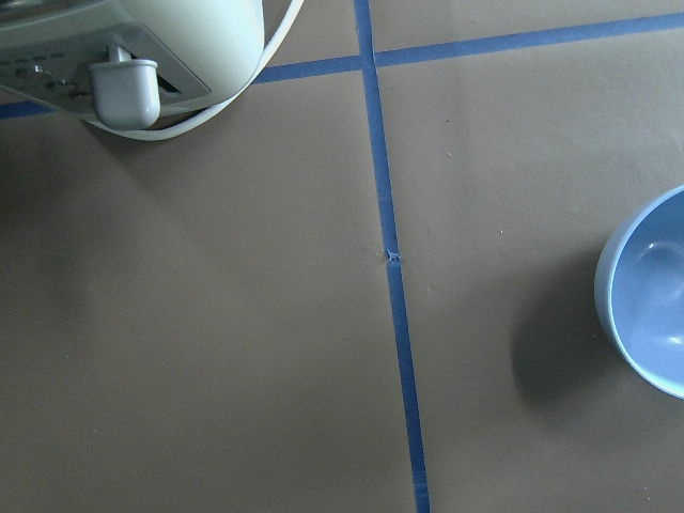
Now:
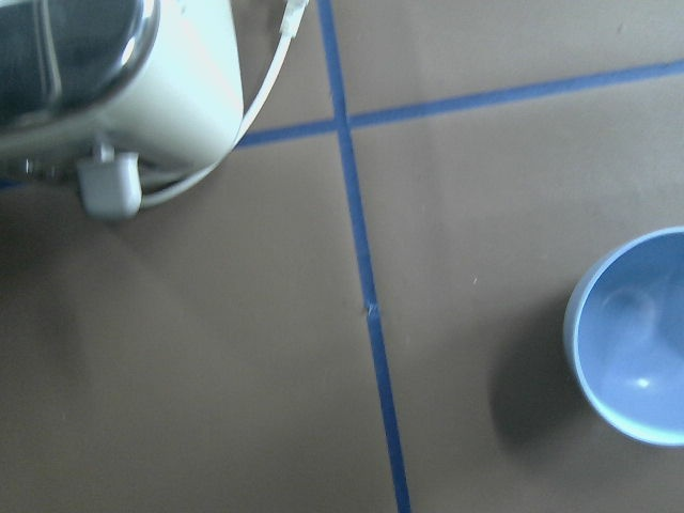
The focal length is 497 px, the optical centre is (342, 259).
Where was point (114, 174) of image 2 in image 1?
[132, 76]
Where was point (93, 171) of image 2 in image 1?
[109, 72]
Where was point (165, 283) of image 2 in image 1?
[176, 224]
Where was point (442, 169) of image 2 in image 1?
[472, 112]
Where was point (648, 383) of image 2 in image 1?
[680, 340]
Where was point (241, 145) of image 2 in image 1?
[259, 81]
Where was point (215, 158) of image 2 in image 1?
[234, 90]
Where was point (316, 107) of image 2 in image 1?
[341, 43]
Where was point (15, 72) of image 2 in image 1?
out of view
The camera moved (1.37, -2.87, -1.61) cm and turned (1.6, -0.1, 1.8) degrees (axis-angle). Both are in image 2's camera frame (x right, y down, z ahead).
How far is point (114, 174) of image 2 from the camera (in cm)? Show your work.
Same point in image 1: (132, 76)
Lens distortion: small
Corrected for the turn = (132, 76) rotated by (-1.6, 0.1, -1.8) degrees = (130, 98)
Disparity in y = 98 − 174 = -76 px
Pixels from centre = 98 − 259 = -161 px
Depth = (focal length × move down − pixels from centre × move ahead) / disparity = (497 × (-2.87) − (-161) × (-1.61)) / (-76) = (-1426.39 − 259.21) / (-76) = -1685.6 / (-76) = 22.2 cm
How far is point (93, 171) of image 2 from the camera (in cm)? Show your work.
Same point in image 1: (109, 72)
Lens distortion: small
Corrected for the turn = (109, 72) rotated by (-1.6, 0.1, -1.8) degrees = (107, 95)
Disparity in y = 95 − 171 = -76 px
Pixels from centre = 95 − 259 = -164 px
Depth = (focal length × move down − pixels from centre × move ahead) / disparity = (497 × (-2.87) − (-164) × (-1.61)) / (-76) = (-1426.39 − 264.04) / (-76) = -1690.43 / (-76) = 22.2 cm
